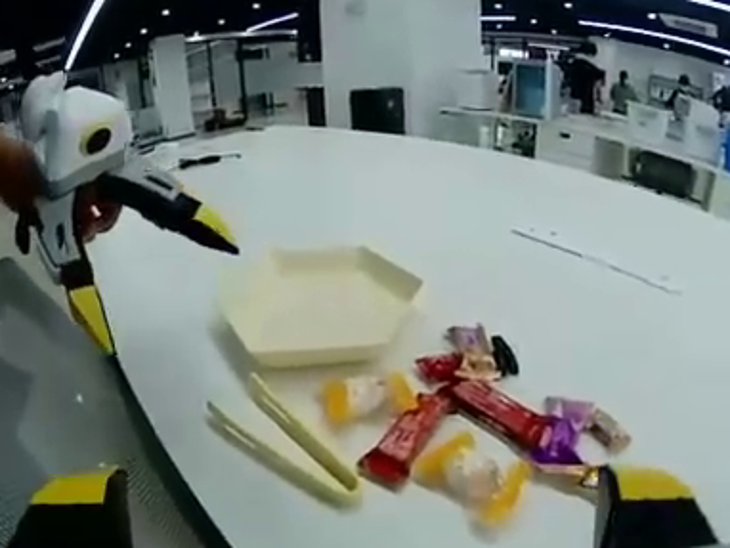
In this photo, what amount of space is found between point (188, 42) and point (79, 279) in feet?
21.859

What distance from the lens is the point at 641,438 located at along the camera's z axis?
0.256m

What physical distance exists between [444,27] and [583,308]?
3.243 meters

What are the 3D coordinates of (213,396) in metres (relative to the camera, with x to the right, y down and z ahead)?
(-0.135, 0.107, 0.327)

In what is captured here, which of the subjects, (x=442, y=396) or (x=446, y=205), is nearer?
(x=442, y=396)

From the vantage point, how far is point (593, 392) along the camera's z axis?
31.0 centimetres

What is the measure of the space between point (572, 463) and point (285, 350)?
0.816ft

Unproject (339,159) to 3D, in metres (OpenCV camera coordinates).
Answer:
(-0.075, -0.338, 1.150)

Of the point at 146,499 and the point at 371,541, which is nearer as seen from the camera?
the point at 371,541

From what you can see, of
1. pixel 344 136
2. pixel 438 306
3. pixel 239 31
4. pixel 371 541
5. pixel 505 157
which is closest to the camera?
pixel 371 541

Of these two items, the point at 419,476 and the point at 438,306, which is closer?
the point at 419,476

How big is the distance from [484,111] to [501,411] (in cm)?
273.7

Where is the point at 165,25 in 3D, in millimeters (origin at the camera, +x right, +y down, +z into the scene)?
(-3043, -3888, 4783)

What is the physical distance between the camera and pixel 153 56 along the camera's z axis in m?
4.936

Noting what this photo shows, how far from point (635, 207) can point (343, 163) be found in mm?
773

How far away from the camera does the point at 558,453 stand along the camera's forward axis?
244 mm

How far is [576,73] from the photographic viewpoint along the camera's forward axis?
368.5cm

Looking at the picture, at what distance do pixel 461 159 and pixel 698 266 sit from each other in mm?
749

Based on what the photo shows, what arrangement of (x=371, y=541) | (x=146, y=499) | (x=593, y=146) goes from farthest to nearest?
1. (x=593, y=146)
2. (x=146, y=499)
3. (x=371, y=541)

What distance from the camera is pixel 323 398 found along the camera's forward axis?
0.325m

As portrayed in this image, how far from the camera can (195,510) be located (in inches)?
9.24

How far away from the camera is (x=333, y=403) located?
0.980 ft

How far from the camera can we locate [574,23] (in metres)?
4.967
